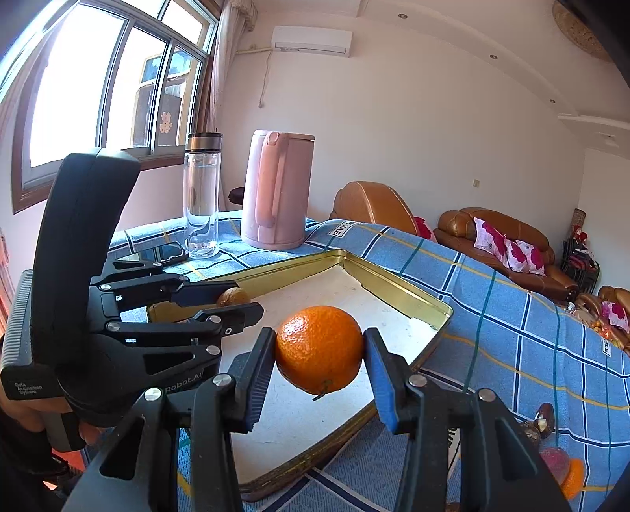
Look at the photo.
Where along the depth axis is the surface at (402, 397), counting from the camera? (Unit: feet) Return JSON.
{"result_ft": 0.2}
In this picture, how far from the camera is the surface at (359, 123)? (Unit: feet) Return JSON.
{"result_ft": 6.9}
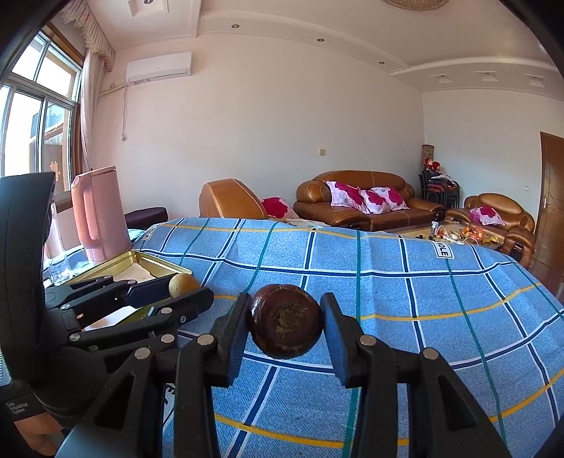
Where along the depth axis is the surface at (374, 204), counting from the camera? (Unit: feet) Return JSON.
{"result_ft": 7.7}
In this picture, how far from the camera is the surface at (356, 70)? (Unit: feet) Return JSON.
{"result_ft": 8.1}
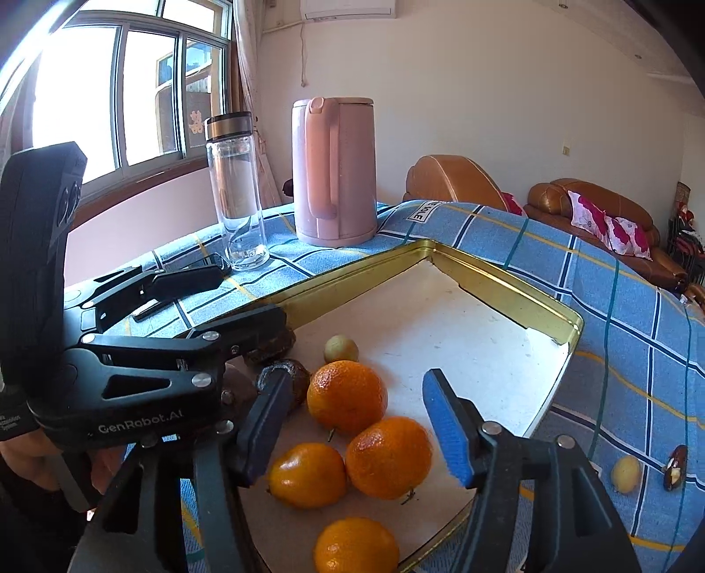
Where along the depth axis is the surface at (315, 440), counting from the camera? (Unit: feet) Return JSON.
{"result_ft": 0.5}
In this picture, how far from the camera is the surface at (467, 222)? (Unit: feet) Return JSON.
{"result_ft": 1.2}
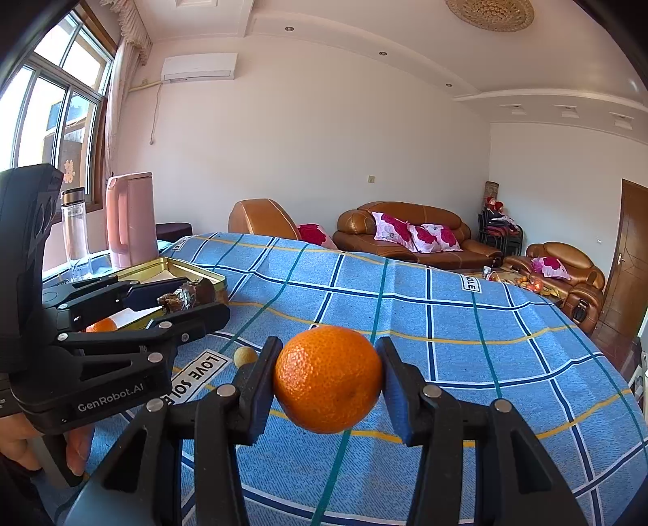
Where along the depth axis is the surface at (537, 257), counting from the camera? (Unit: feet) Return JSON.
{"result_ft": 8.3}
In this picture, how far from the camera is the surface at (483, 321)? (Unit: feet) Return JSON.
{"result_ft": 1.0}
